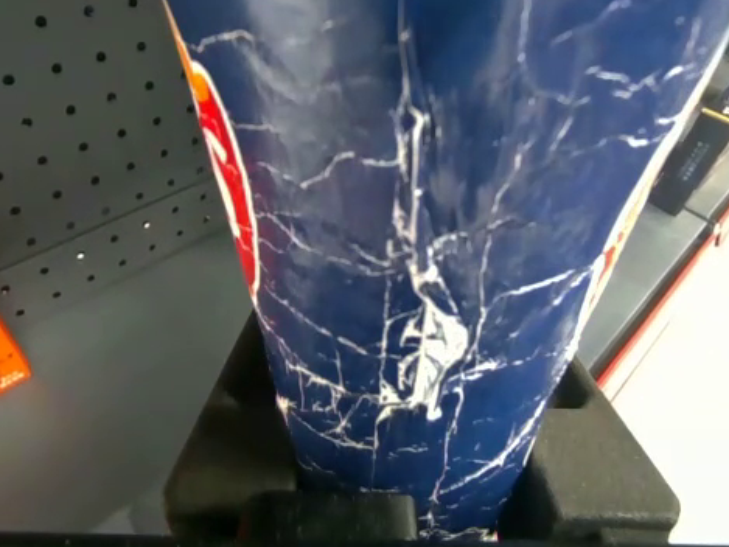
Depth to pixel [17, 218], please. Roughly is fine. Tell me briefly.
The range from the camera to pixel [17, 218] is 0.29 meters.
Which one is closer to the lens, pixel [683, 222] or pixel [11, 168], in this image? Answer in a sentence.
Of pixel [683, 222] and pixel [11, 168], the shallower in depth is pixel [11, 168].
checking depth order, pixel [83, 236] or pixel [182, 241] nearer the camera? Answer in a sentence.
When pixel [83, 236] and pixel [182, 241] are compared by distance to the camera, the closer is pixel [83, 236].
Less than 0.8 meters between the lens and pixel [92, 306]?
yes
What's the length of the vector from pixel [83, 236] to pixel [11, 168]? Roughly is fine. Answer in a sentence.
Measured in 3D, the distance from pixel [83, 236] to pixel [11, 168] is 0.07 meters.
Report the depth value at pixel [151, 255]. Roughly is fine. Tell me briefly.
The z-distance from the camera to pixel [151, 255] is 0.38 meters.
